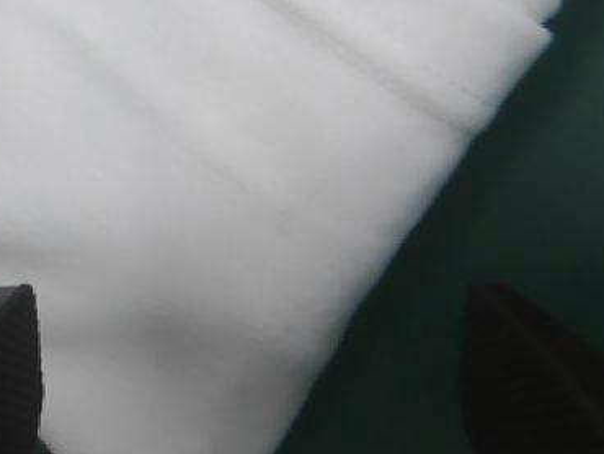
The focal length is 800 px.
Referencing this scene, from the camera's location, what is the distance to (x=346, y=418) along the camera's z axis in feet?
0.603

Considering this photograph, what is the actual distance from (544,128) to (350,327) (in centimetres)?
6.0

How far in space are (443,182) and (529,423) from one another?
6.4cm

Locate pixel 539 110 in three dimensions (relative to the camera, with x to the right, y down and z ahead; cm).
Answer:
(4.5, -2.3, 15.8)

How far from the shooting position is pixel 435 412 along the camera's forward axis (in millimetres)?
174

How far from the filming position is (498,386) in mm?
111

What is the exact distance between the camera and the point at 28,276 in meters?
0.196

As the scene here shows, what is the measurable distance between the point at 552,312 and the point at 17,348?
3.88 inches

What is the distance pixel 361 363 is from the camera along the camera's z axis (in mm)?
181

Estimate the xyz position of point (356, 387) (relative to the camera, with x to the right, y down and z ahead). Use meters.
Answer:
(0.012, 0.034, 0.182)

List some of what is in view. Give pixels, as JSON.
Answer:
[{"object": "T-shirt", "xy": [157, 89]}]

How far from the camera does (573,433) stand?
9.1 centimetres

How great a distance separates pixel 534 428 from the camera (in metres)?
0.102

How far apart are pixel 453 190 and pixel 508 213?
0.012 meters

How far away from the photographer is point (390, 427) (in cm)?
17.9
